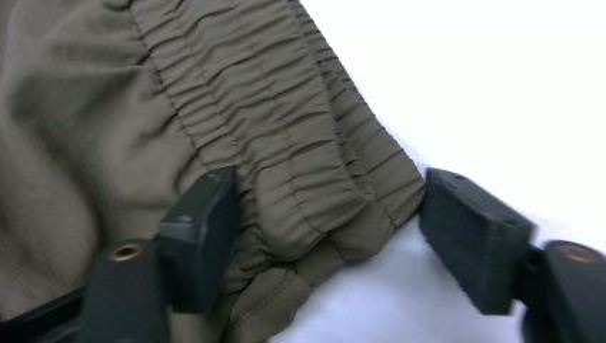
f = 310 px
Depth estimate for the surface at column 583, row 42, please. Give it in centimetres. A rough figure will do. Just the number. 13
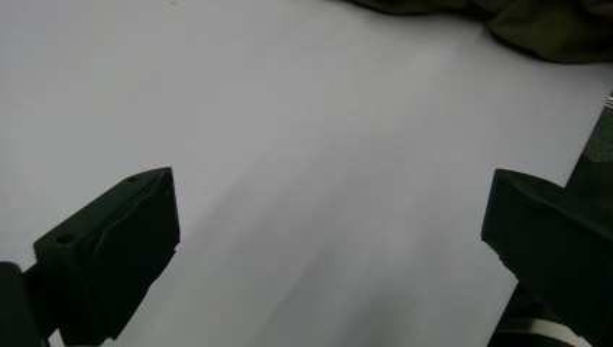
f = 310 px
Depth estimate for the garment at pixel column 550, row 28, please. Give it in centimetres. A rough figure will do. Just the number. 20
